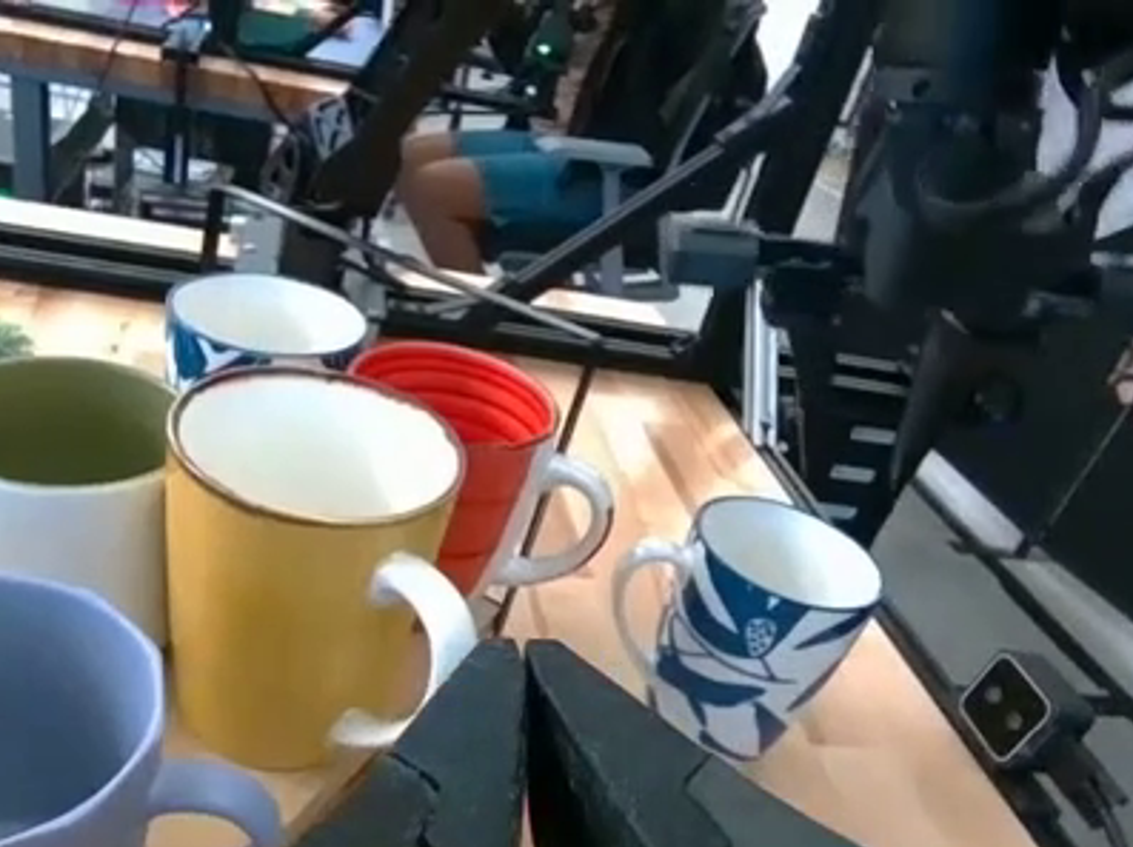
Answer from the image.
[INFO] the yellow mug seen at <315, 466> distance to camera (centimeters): 30.9
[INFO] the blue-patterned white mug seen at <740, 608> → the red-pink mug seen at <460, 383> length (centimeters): 15.1
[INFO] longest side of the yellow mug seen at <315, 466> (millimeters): 133
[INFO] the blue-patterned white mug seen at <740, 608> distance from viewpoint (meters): 0.389
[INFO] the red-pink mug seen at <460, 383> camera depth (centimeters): 39.3
